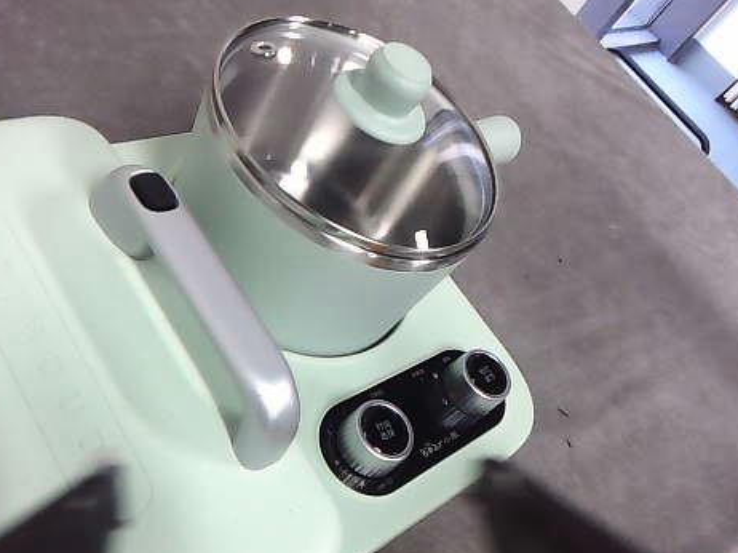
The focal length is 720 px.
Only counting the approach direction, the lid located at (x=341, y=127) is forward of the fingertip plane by 23.7 centimeters.
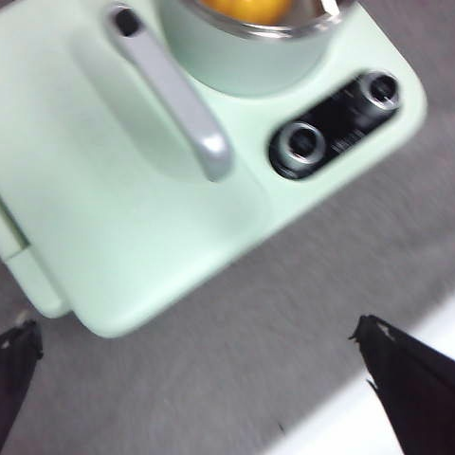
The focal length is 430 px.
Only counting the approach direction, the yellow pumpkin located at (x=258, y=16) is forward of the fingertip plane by 22.6 centimeters.
